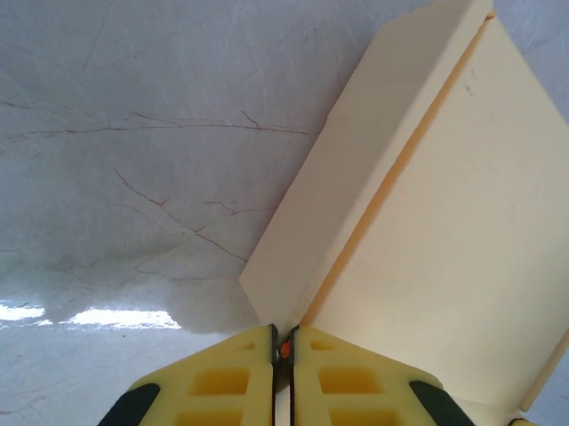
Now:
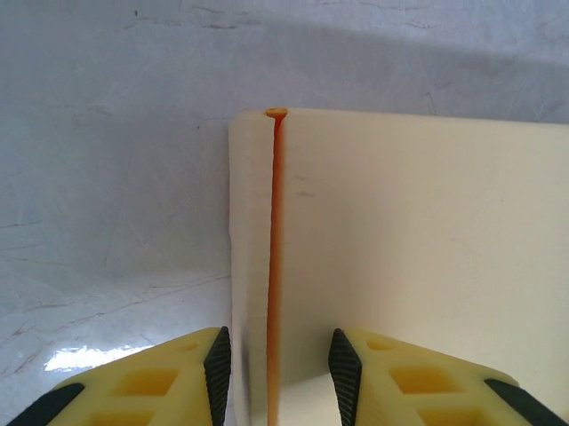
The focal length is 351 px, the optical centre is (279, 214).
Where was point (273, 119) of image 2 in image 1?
moved
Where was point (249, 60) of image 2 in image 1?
out of view
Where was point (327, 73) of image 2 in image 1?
out of view
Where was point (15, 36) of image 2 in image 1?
out of view
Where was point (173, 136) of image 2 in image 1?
out of view
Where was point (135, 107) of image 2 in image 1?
out of view
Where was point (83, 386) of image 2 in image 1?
on the gripper
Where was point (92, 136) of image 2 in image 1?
out of view
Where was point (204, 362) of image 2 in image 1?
on the gripper
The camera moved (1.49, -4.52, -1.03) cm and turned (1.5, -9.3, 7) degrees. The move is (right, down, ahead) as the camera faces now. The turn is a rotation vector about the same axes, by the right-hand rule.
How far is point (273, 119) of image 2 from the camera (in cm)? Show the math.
Match in image 1: it moved, so can't triangulate
Depth by eye ≈ 7.5 cm
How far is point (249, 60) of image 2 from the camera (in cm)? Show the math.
Match in image 1: out of view, so can't triangulate
Depth by eye ≈ 11.0 cm
